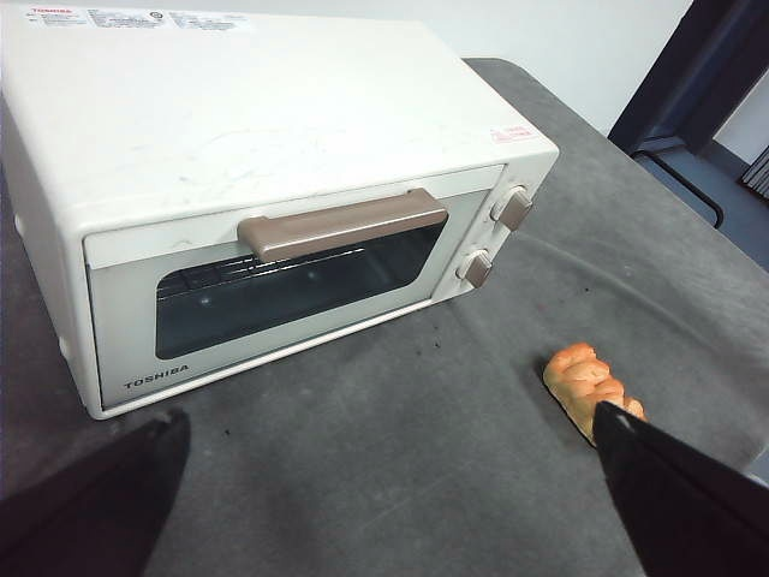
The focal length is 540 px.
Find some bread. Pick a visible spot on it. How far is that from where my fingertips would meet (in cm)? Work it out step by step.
Where the fingertips would meet: at (397, 420), depth ≈ 12.3 cm
Bread: at (586, 381), depth ≈ 50.3 cm
Ahead = object depth - fingertip depth = 50.3 - 12.3 = 38.0 cm
Right of the fingertips ≈ 17.7 cm
Down from the fingertips ≈ 5.6 cm
Total distance = √(ahead² + right² + down²) = √(38.0² + 17.7² + 5.6²) = 42.3 cm
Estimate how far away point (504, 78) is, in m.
1.040
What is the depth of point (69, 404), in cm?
38.9
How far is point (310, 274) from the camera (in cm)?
49.9
